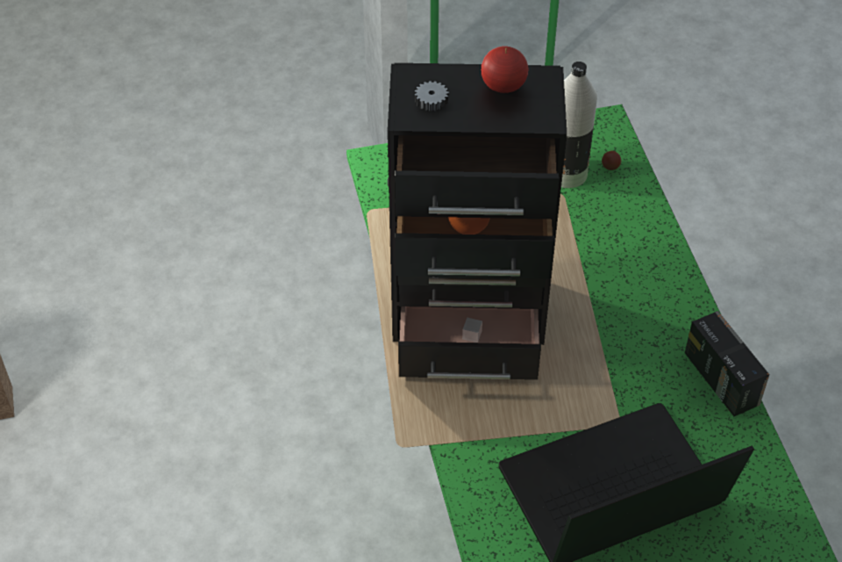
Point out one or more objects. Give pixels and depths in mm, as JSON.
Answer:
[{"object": "box", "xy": [726, 363], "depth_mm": 2692}, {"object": "bottle", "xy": [578, 125], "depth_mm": 2977}]

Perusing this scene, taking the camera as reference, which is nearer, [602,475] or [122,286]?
[602,475]

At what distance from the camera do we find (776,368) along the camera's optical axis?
396.6 centimetres

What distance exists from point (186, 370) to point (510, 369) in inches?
57.52

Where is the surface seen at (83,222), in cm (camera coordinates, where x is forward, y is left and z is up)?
(431.2, 101.2, 17.5)

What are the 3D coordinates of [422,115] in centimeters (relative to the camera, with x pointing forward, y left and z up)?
(243.0, -0.2, 28.0)

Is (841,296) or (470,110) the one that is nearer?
(470,110)

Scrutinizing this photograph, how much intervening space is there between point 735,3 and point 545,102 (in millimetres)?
2739

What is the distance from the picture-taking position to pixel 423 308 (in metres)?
2.888

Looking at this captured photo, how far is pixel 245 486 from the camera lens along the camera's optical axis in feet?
12.217

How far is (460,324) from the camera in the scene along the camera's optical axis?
9.392ft

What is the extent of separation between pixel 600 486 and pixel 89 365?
72.43 inches

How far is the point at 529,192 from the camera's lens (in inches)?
93.74

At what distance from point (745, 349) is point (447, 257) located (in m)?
0.645

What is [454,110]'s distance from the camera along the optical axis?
2.438 m

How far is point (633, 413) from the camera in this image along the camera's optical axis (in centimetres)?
272.9

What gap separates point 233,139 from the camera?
4540 millimetres

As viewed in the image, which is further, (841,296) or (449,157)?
(841,296)
